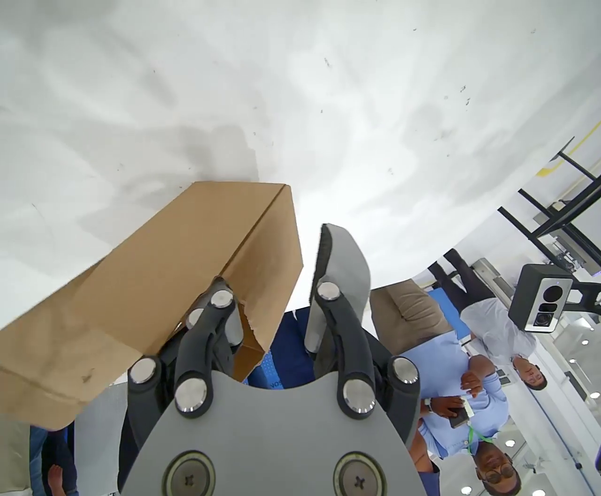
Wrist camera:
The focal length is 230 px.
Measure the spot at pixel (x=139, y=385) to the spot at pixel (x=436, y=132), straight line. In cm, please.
30.0
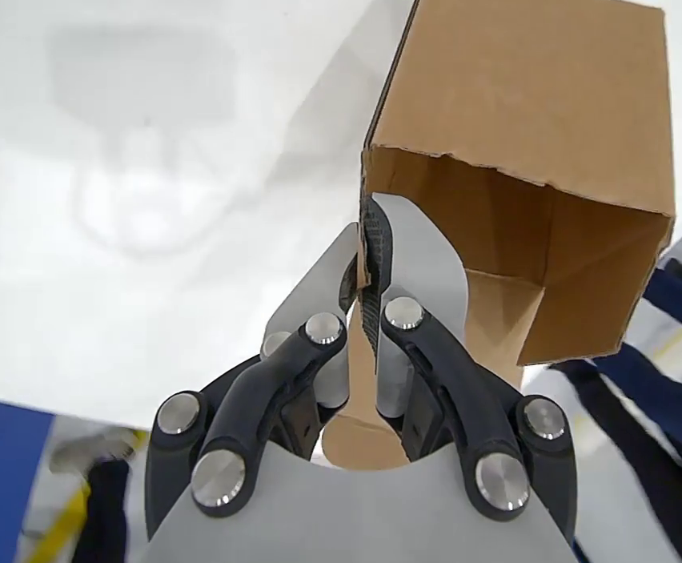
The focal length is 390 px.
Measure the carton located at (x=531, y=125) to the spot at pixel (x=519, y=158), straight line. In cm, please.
1.1
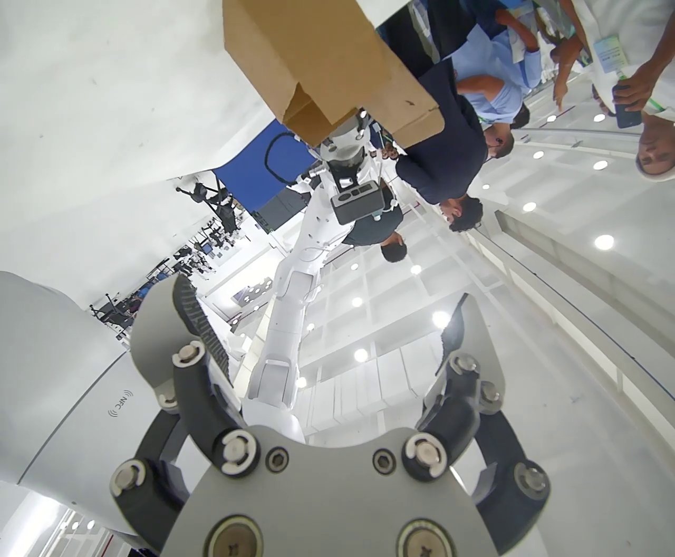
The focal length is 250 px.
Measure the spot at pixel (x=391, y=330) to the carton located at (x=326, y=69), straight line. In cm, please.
649.9
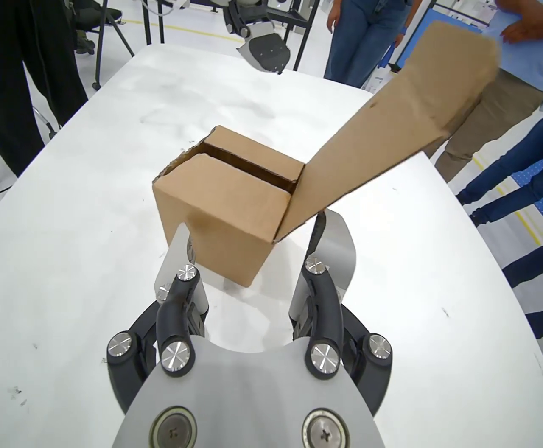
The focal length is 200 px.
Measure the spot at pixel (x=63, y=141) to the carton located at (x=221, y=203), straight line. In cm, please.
24.6
